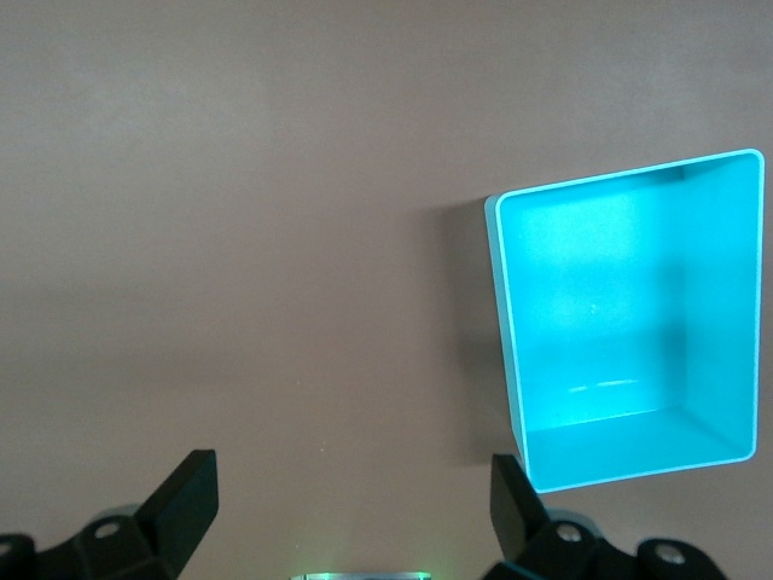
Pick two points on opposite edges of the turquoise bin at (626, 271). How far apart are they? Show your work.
True size: about 32.6 cm
Edges: (621, 172), (661, 471)
Apparent size = sqrt((661 - 621)^2 + (471 - 172)^2) = 302 px
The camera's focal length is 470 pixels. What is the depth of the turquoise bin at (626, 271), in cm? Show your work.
Depth = focal length * true size / apparent size = 470 * 32.6 / 302 = 50.7 cm
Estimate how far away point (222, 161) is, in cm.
50.2
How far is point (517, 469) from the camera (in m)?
0.133
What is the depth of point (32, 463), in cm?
59.5
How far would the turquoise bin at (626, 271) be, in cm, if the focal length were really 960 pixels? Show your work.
Depth = focal length * true size / apparent size = 960 * 32.6 / 302 = 103.6 cm
